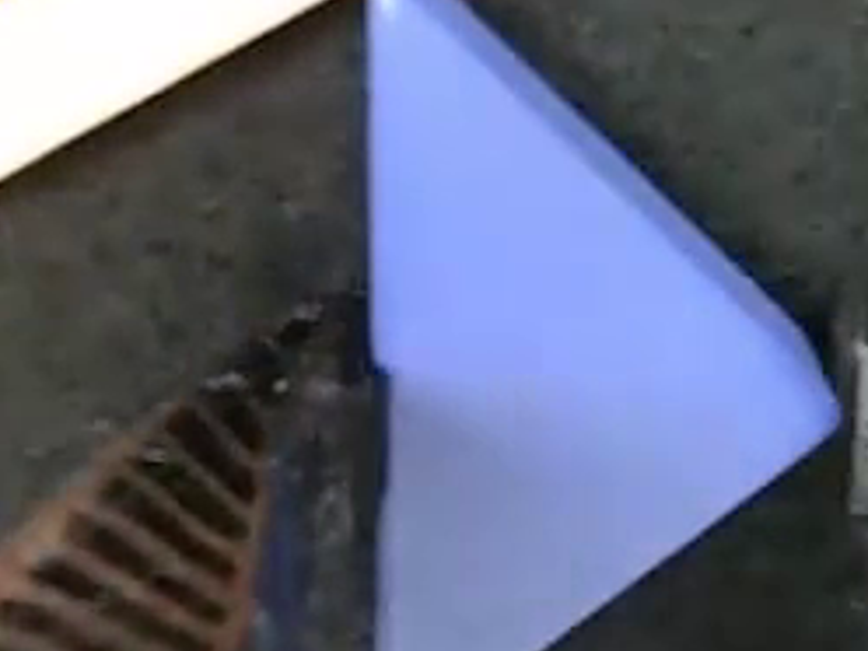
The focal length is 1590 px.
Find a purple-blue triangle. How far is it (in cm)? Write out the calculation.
Position in the image: (596, 386)
Edges: (378, 362), (812, 357)
Apparent span = √((812 - 378)² + (362 - 357)²) = 434 px
Actual span ≈ 3.3 cm
Depth = focal length × actual span / apparent span = 1590 × 3.3 / 434 = 12.1 cm
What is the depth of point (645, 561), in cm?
12.4
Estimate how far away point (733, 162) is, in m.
0.115
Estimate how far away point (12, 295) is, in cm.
11.7
